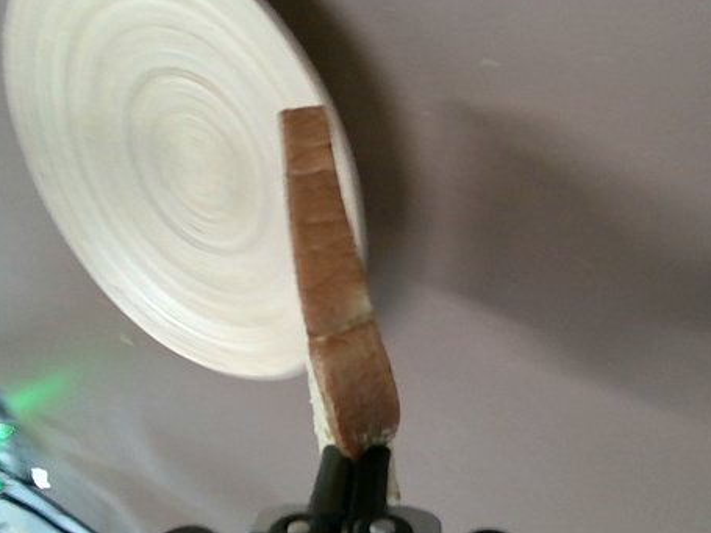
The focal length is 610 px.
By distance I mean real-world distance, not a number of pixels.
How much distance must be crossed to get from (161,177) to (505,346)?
0.261 m

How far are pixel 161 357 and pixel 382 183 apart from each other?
32.9 cm

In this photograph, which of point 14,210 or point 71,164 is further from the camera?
point 14,210

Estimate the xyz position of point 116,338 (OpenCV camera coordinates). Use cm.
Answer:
(-23.3, 7.0, 60.9)

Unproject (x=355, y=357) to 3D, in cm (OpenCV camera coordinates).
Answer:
(0.0, 2.3, 15.6)

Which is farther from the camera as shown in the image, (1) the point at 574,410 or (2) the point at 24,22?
(2) the point at 24,22

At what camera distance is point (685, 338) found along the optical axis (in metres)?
0.287

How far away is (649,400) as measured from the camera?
314 mm

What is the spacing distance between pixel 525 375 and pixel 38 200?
46.1 centimetres

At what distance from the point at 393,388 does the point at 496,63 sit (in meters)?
0.186

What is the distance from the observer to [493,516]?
42.6cm

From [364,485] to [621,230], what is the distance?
0.202m

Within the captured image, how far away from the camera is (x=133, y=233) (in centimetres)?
46.8

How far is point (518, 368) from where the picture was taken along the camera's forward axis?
0.353m

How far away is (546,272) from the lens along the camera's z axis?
31.4 centimetres

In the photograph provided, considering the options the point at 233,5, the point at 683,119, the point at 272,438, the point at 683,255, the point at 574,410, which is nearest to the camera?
the point at 683,119

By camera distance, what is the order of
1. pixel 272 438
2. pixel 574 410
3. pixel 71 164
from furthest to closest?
1. pixel 272 438
2. pixel 71 164
3. pixel 574 410

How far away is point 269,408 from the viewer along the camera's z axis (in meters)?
0.519

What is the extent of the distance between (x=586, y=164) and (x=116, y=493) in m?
0.761

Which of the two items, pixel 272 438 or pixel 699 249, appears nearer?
pixel 699 249

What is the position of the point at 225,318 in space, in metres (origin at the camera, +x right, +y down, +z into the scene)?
(-0.093, 0.037, 0.446)

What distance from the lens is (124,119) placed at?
0.420 metres

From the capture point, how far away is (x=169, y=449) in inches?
25.96
